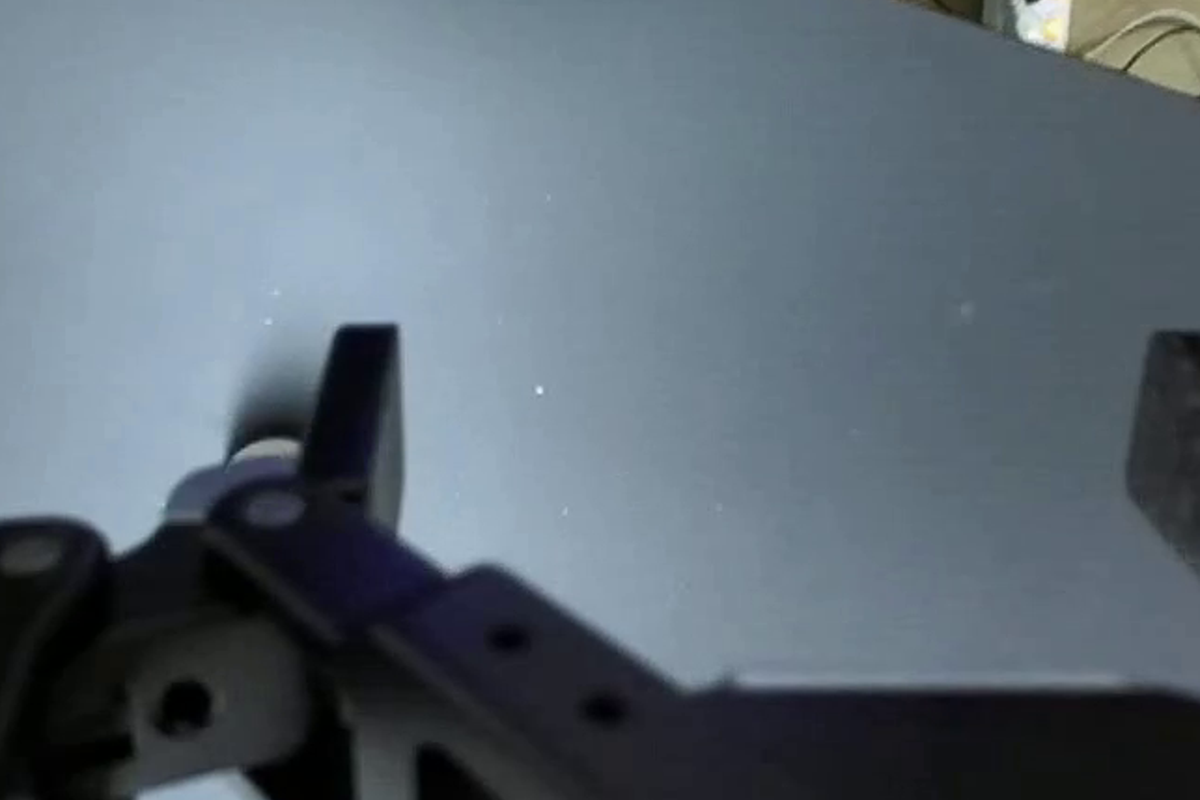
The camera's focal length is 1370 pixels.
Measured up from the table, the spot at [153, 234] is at 0.0 centimeters.
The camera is 56.8 centimeters above the table.
